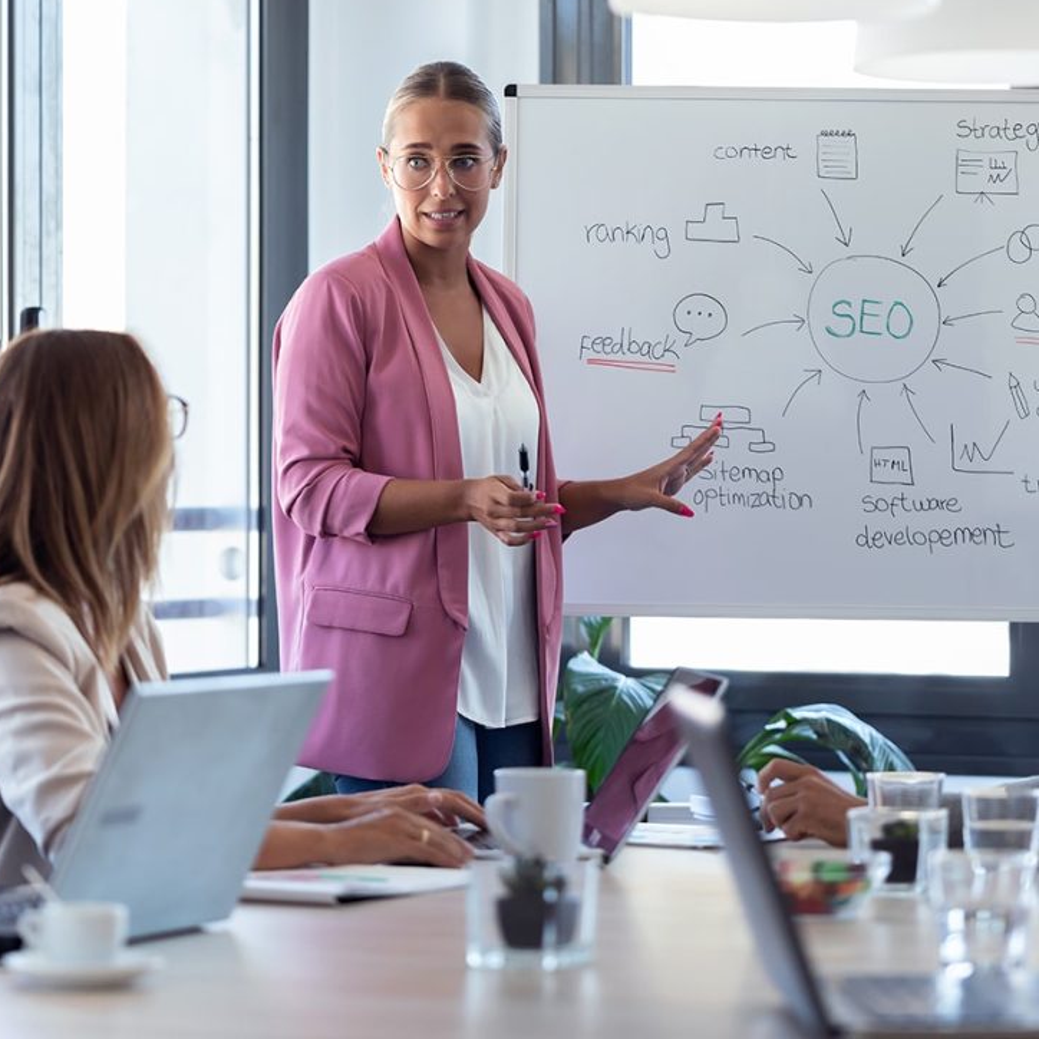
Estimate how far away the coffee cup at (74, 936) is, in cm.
254.6
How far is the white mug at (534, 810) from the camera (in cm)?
291.2
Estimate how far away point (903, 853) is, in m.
3.10
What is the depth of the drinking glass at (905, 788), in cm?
318.0
